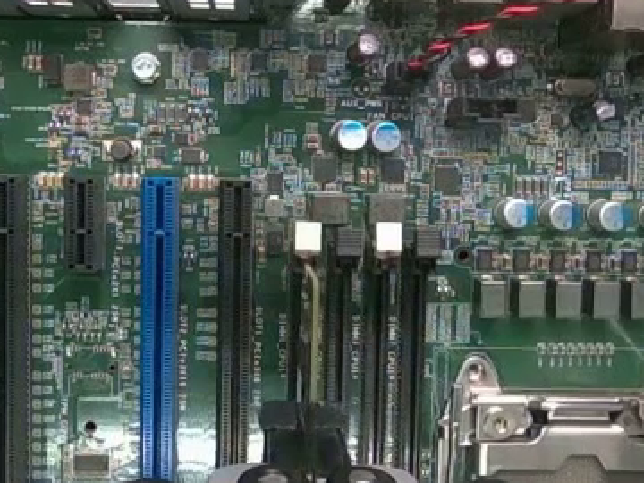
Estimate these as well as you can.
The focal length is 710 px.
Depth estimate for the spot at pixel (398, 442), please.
It's 204 mm away.

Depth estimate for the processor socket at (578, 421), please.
It's 206 mm away.

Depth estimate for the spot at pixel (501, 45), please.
It's 186 mm away.

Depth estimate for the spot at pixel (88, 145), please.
It's 188 mm away.

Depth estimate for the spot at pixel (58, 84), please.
It's 185 mm away.

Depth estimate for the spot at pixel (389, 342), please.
It's 201 mm away.

